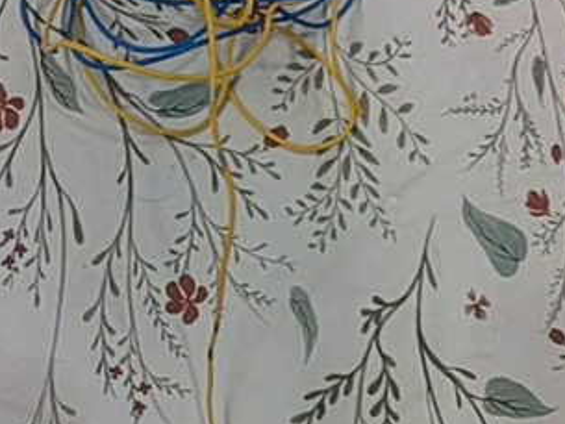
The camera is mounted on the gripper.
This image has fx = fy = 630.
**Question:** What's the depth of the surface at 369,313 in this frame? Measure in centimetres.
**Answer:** 20.8 centimetres

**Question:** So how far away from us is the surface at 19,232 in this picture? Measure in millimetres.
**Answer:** 190 millimetres

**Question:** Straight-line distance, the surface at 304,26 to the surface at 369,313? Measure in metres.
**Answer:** 0.106 metres

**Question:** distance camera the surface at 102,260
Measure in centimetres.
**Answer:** 19.4 centimetres

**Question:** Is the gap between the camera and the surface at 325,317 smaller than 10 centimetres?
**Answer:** no

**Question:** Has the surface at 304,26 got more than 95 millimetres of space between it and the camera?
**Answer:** yes

